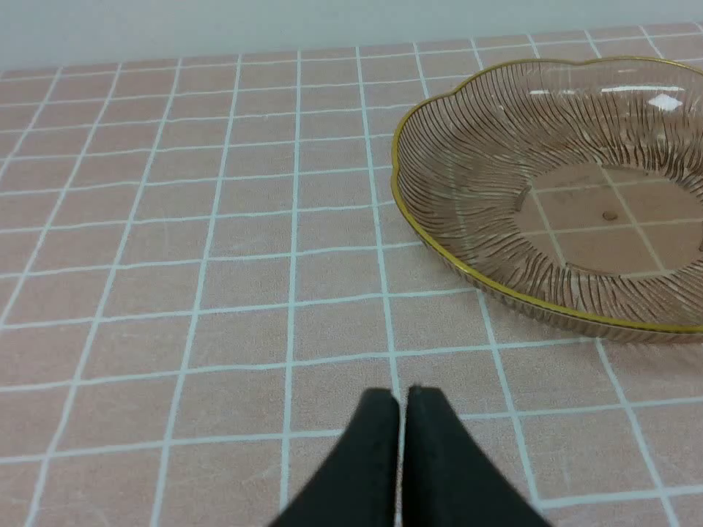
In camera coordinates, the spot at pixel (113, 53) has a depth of 56 centimetres.
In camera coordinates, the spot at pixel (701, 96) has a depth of 40 centimetres.
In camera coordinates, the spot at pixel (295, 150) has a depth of 44 centimetres.
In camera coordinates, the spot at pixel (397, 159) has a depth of 36 centimetres.
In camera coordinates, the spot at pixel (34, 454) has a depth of 28 centimetres.
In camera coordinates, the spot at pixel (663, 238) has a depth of 35 centimetres.
